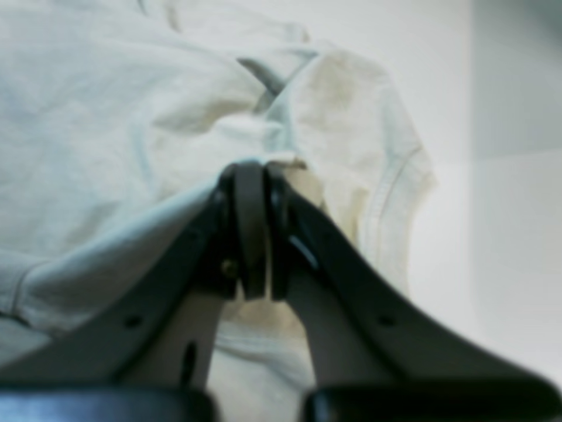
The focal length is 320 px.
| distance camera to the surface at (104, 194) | 239 mm |
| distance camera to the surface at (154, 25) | 292 mm |
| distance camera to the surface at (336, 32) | 297 mm |
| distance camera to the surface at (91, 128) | 261 mm |
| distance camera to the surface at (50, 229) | 227 mm |
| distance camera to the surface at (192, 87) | 268 mm |
